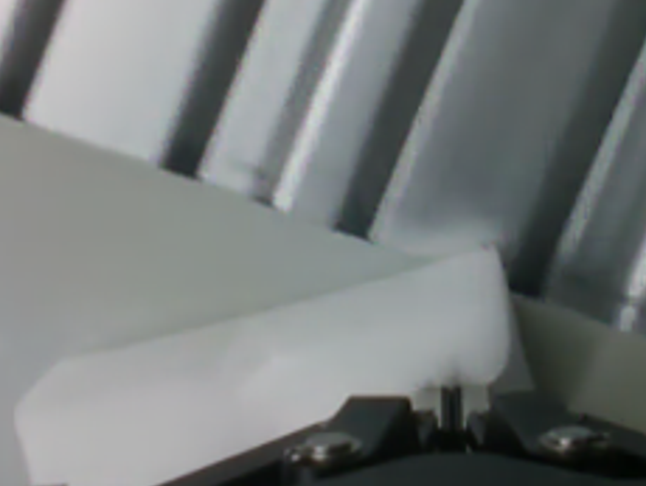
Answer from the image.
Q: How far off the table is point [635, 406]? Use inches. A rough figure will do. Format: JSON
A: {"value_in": 0}
